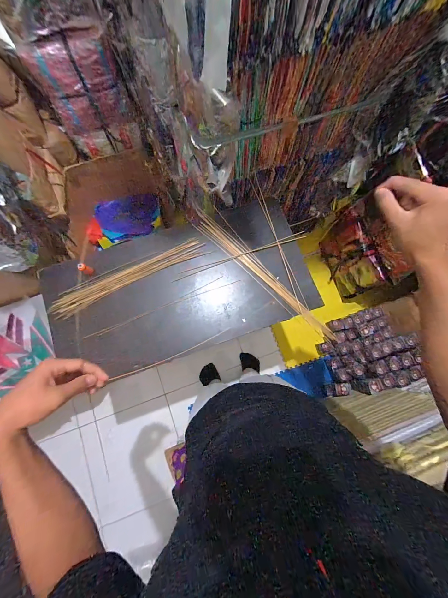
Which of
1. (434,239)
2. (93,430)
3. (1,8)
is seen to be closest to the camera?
(434,239)

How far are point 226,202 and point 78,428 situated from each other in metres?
1.33

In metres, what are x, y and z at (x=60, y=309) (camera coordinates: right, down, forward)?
(-0.483, 0.032, 0.686)

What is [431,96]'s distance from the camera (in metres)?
0.78

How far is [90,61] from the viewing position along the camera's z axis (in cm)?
103.2

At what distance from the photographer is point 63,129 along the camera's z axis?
1.22m

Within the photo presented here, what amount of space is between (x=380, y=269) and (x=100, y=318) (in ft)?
3.94

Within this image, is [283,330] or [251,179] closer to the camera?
[251,179]

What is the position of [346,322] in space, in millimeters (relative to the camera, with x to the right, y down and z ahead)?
(678, 130, 1339)

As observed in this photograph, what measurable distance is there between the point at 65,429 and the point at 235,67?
1.64 meters

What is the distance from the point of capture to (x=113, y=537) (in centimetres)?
115.3

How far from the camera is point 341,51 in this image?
55.4cm

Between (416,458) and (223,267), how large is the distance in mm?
748

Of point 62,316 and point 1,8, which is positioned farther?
point 1,8

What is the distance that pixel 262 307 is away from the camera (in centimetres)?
72.6

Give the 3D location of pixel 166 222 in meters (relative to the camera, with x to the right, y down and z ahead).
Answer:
(-0.333, -0.442, 1.360)

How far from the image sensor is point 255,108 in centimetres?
61.8

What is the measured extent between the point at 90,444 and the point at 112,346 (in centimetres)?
84.4

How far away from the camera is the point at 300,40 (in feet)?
1.62

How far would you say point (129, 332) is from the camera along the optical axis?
2.471 ft

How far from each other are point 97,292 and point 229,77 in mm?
643

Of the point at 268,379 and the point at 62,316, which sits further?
the point at 268,379

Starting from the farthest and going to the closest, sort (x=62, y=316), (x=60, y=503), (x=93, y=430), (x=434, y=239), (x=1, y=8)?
(x=93, y=430)
(x=1, y=8)
(x=62, y=316)
(x=434, y=239)
(x=60, y=503)
